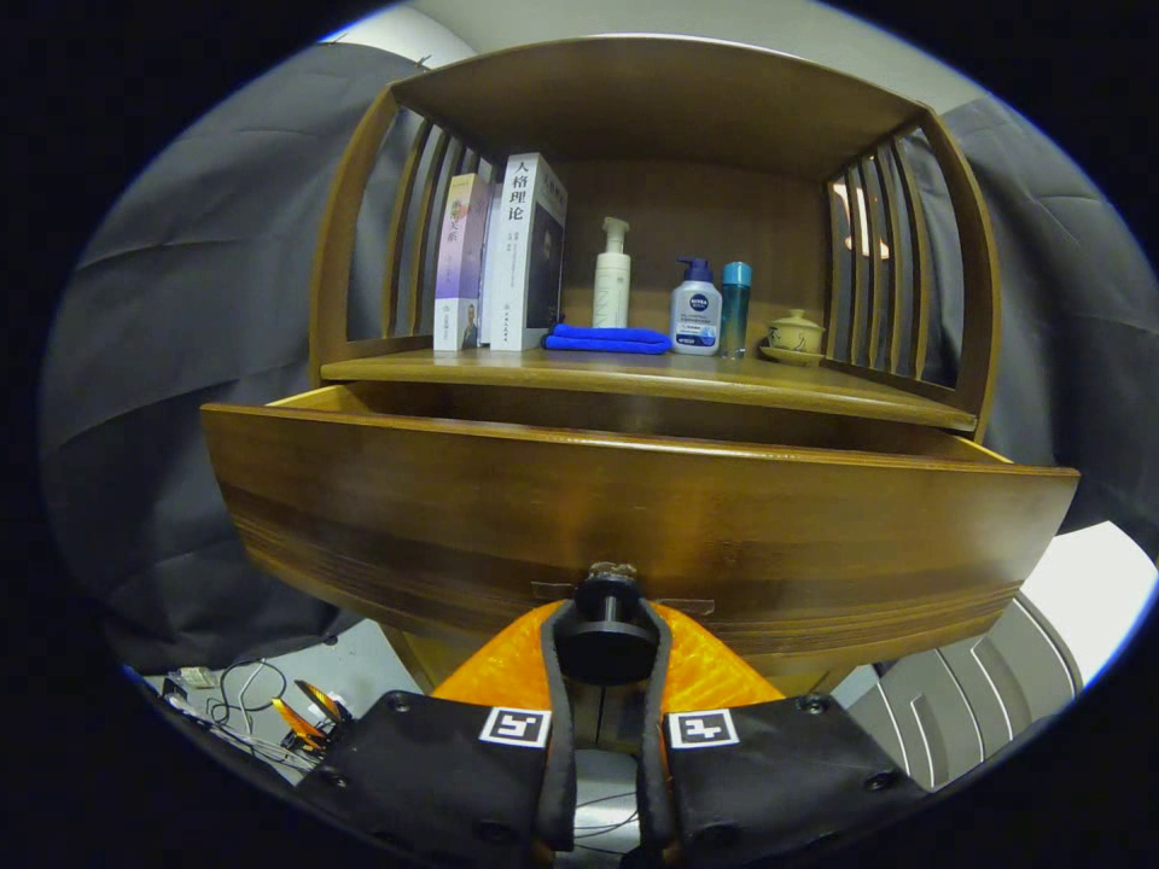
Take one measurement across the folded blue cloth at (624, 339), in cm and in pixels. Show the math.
Real size ≈ 13.8 cm
Opposite edges: (545, 336), (673, 342)
Apparent size = sqrt((673 - 545)^2 + (342 - 336)^2) = 128 px
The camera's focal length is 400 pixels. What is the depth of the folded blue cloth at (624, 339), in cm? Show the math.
Depth = focal length * real size / apparent size = 400 * 13.8 / 128 = 43.1 cm
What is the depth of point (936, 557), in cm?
14.5
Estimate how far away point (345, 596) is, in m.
0.182
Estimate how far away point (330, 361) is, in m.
0.270
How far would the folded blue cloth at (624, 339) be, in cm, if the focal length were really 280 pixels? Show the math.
Depth = focal length * real size / apparent size = 280 * 13.8 / 128 = 30.2 cm
